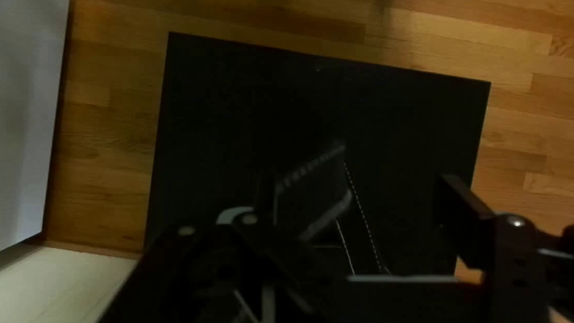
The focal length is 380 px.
Is the surface at (92, 105) more distant from the camera than 150 centimetres?
A) Yes
B) No
Answer: B)
How far is the surface at (471, 40) from me, looking through this camera?
A) 107.8 centimetres
B) 219.3 centimetres
Answer: A)
Depth estimate for the surface at (104, 158), please.
A) 61.8 centimetres
B) 111.0 centimetres
Answer: B)
is the surface at (405, 1) further away than 300 centimetres from cam
A) No
B) Yes
Answer: A)
